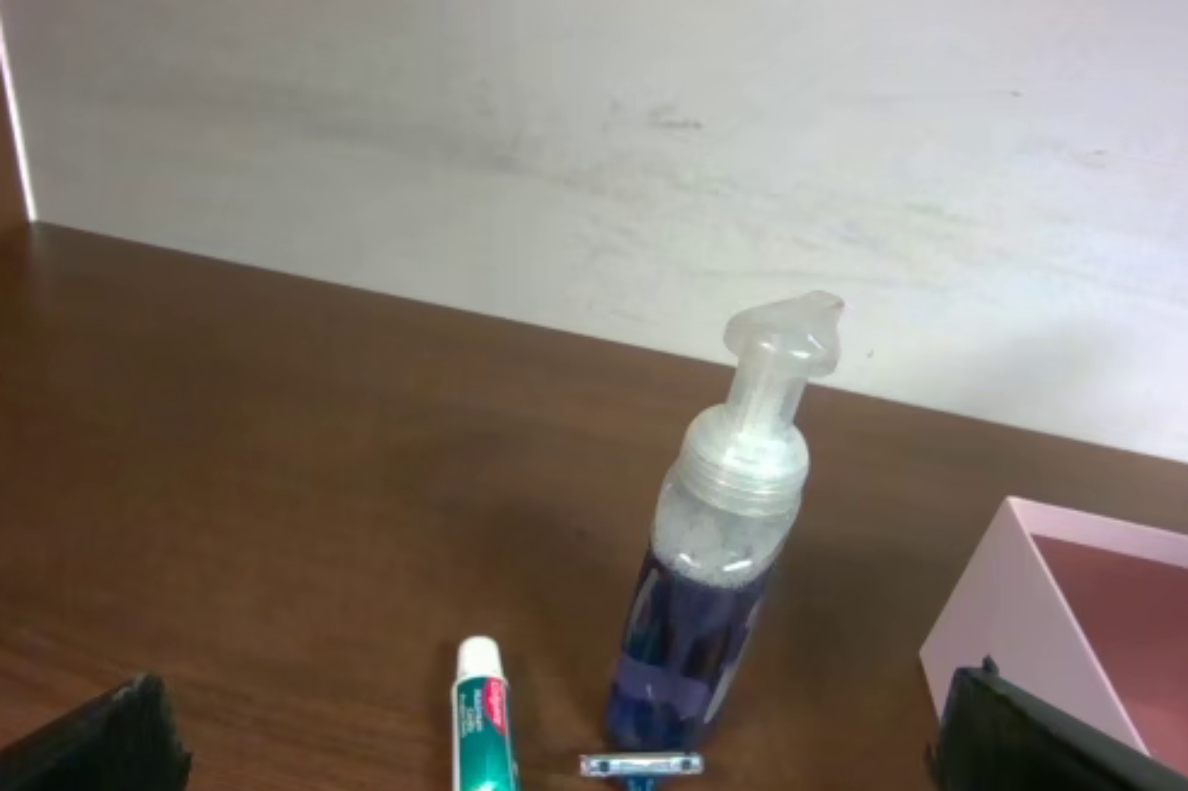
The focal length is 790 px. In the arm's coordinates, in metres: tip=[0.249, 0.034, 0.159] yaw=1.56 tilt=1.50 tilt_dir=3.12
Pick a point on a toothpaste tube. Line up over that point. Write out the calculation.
Toothpaste tube: pixel (480, 787)
Going straight down, the gripper lands: below the image
Gap right in the image ≈ -0.003 m
Gap up in the image ≈ 0.099 m
Image right, in the arm's axes = (cos(yaw), sin(yaw)) = (cos(1.56), sin(1.56)) = (0.011, 1.000)
Image up, in the arm's axes = (-sin(yaw), cos(yaw)) = (-1.000, 0.011)
Move = gap right · image right + gap up · image up = -0.003 · (0.011, 1.000) + 0.099 · (-1.000, 0.011) = (-0.099, -0.002) m
New position = tip + move = (0.249, 0.034) + (-0.099, -0.002) = (0.150, 0.032) m
Distance to move = √((-0.099)² + (-0.002)²) = 0.099 m
Lined up to begin with (within 0.02 m)? 0.099 ≥ 0.02, so no
